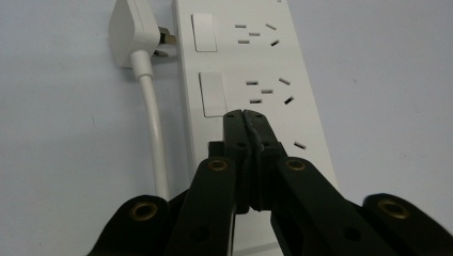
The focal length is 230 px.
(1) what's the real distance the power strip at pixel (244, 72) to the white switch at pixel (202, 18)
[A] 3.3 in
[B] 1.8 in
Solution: B
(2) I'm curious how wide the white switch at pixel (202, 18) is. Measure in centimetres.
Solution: 1.3 cm
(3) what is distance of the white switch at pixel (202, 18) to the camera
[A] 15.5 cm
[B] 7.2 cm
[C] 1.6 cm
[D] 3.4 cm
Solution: A
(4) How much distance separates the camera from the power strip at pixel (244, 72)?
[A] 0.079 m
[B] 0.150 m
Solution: B
